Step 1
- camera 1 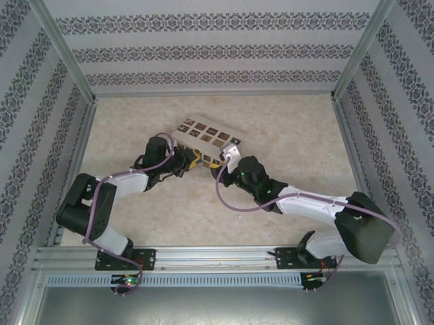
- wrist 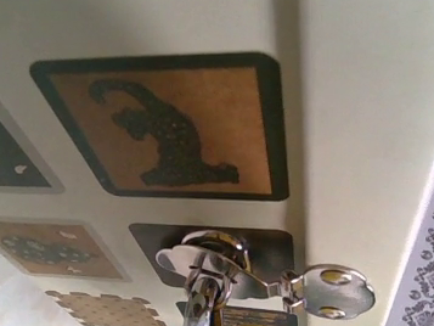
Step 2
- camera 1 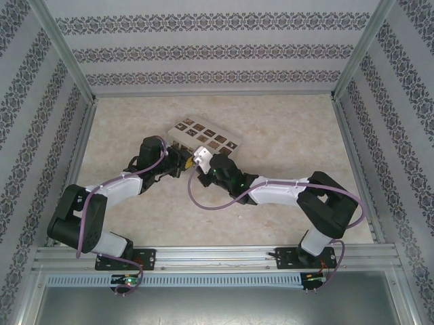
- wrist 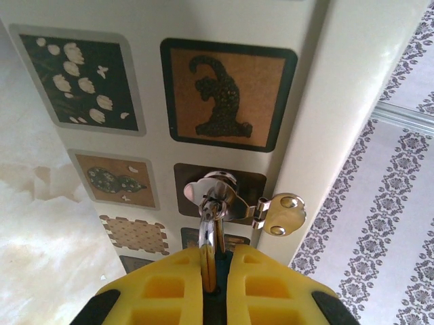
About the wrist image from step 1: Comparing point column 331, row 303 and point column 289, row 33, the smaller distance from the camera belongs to point column 289, row 33.
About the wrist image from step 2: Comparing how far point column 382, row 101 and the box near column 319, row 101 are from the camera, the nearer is the box near column 319, row 101.
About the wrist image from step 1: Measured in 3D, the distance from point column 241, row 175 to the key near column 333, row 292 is three centimetres.
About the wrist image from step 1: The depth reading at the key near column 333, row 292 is eight centimetres.
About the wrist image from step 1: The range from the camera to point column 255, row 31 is four centimetres.
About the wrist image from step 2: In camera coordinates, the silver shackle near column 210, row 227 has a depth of eight centimetres.
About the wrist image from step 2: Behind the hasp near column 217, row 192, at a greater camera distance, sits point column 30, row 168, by six centimetres.
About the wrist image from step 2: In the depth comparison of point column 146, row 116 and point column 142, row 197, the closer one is point column 146, row 116.
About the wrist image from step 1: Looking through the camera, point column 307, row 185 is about six centimetres away.
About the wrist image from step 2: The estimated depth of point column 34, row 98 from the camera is thirteen centimetres.
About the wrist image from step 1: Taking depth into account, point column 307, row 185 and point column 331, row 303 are three centimetres apart.
